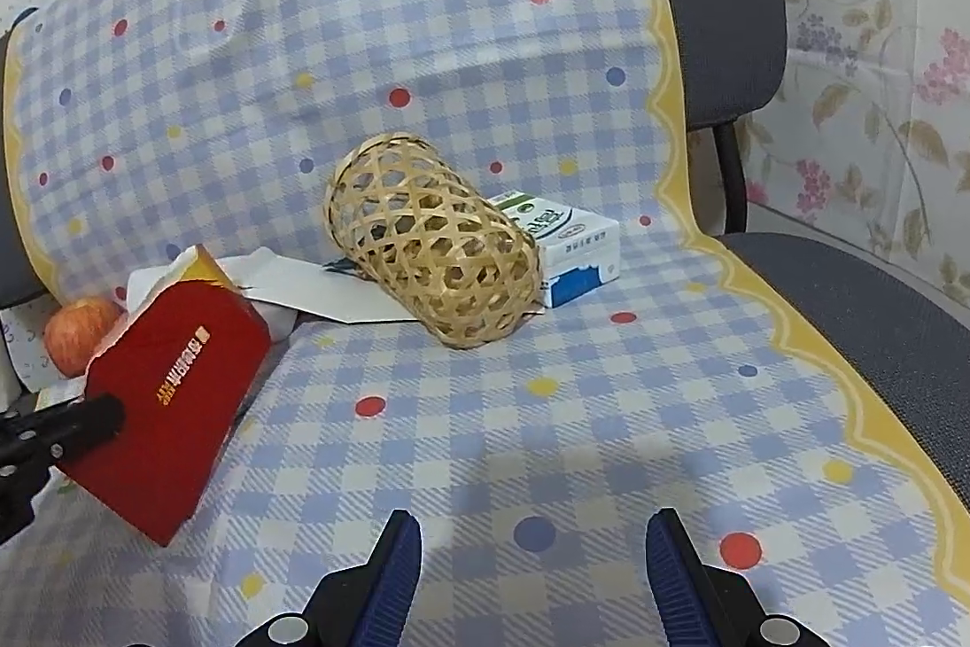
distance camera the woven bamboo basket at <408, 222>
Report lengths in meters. The woven bamboo basket at <408, 222> has a depth from the camera of 0.277m.
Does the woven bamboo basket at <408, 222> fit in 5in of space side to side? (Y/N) Y
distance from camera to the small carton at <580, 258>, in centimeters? The small carton at <580, 258> has a depth from the camera of 32.4cm.
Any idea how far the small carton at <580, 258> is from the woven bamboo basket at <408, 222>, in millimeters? From the small carton at <580, 258> to the woven bamboo basket at <408, 222> it is 107mm.
